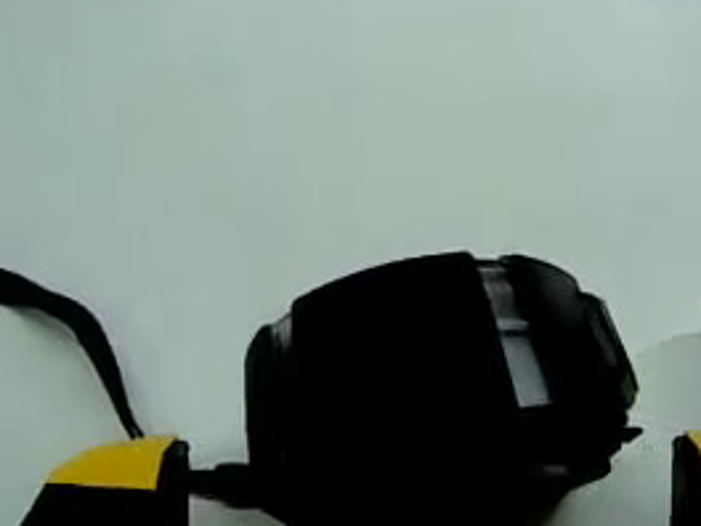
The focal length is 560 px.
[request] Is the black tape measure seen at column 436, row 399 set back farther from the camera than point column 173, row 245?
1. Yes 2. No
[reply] 2
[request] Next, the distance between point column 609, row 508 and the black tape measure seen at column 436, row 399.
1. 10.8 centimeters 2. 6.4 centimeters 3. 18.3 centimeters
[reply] 1
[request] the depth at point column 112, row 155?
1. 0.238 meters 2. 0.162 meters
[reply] 1
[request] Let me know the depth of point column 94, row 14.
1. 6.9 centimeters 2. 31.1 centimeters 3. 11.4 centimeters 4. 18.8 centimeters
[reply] 2
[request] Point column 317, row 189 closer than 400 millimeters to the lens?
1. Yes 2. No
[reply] 1
